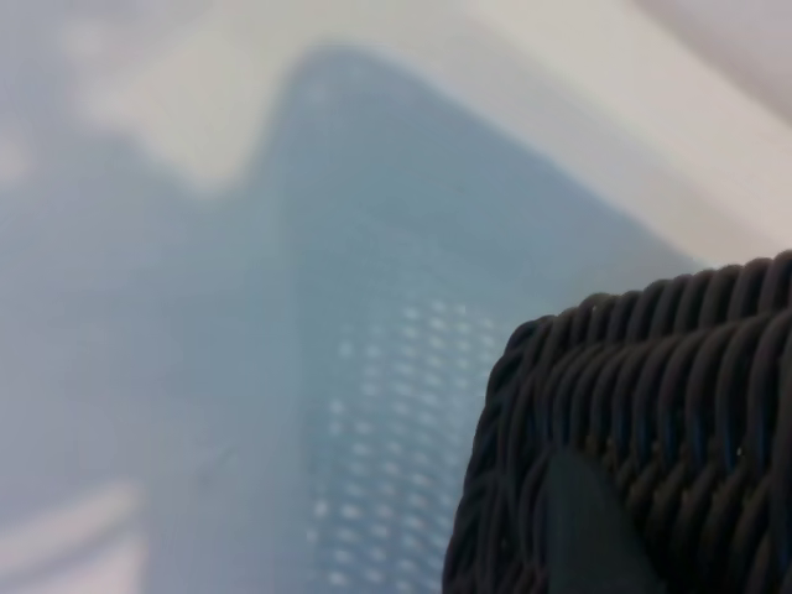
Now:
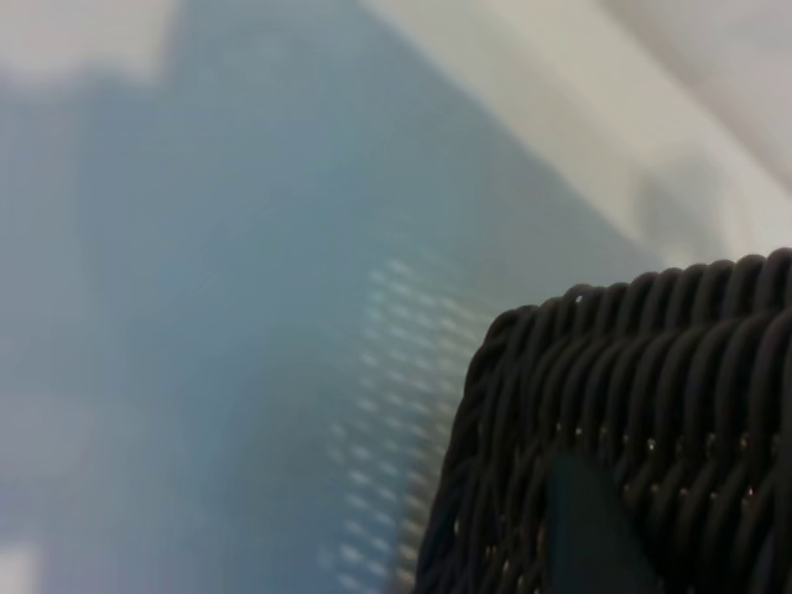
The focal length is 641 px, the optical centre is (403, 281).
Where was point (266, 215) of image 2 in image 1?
[537, 260]
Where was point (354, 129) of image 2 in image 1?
[592, 209]
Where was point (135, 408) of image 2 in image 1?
[468, 359]
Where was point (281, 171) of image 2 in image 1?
[546, 234]
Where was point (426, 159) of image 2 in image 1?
[644, 230]
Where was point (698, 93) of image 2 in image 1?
out of view
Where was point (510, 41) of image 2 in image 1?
[712, 147]
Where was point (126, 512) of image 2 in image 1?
[464, 416]
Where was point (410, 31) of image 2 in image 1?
[631, 145]
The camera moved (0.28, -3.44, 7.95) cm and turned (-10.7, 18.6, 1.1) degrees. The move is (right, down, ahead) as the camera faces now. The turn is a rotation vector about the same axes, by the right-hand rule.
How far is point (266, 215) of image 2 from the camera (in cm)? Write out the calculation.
In image 1: (537, 260)
Lens distortion: small
With the camera's turn undone = (537, 260) rotated by (10.7, -18.6, -1.1) degrees = (325, 138)
Parallax in y = 138 - 215 = -77 px
Pixels from centre = 138 - 281 = -143 px
Depth = (focal length · move down - pixels from centre · move ahead) / parallax = (641 · (-3.44) - (-143) · 7.95) / (-77) = (-2205.04 - (-1136.85)) / (-77) = -1068.19 / (-77) = 13.9 cm
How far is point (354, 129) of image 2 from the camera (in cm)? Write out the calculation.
In image 1: (592, 209)
Lens distortion: small
With the camera's turn undone = (592, 209) rotated by (10.7, -18.6, -1.1) degrees = (379, 87)
Parallax in y = 87 - 129 = -42 px
Pixels from centre = 87 - 281 = -194 px
Depth = (focal length · move down - pixels from centre · move ahead) / parallax = (641 · (-3.44) - (-194) · 7.95) / (-42) = (-2205.04 - (-1542.3)) / (-42) = -662.74 / (-42) = 15.8 cm
